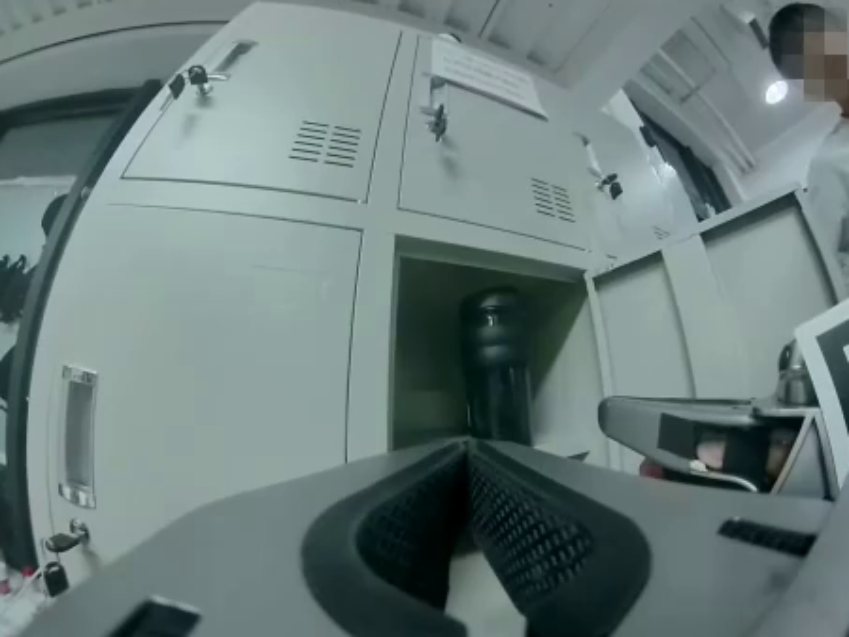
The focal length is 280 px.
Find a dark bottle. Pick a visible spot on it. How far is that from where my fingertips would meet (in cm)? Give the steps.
Where the fingertips would meet: at (485, 434), depth ≈ 11.0 cm
Dark bottle: at (499, 370), depth ≈ 31.8 cm
Ahead = object depth - fingertip depth = 31.8 - 11.0 = 20.8 cm
Right of the fingertips ≈ 3.0 cm
Down from the fingertips ≈ 2.3 cm
Total distance = √(ahead² + right² + down²) = √(20.8² + 3.0² + 2.3²) = 21.1 cm
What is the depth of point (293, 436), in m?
0.178
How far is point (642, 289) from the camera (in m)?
0.302
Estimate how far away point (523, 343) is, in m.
0.330
